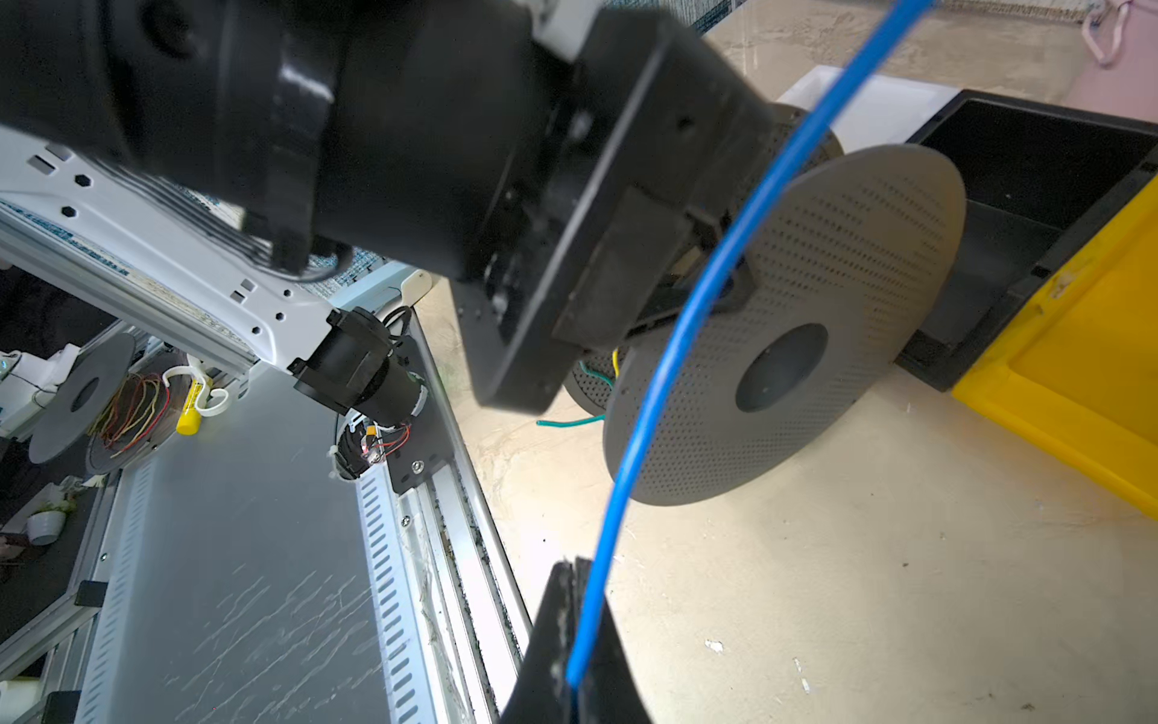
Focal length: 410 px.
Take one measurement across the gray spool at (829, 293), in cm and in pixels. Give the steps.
Physical size ≈ 17.3 cm
Edges: (720, 493), (911, 146)
Apparent size = sqrt((911 - 720)^2 + (493 - 146)^2) = 396 px
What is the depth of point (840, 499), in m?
0.279
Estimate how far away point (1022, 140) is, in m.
0.293
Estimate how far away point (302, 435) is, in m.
0.534
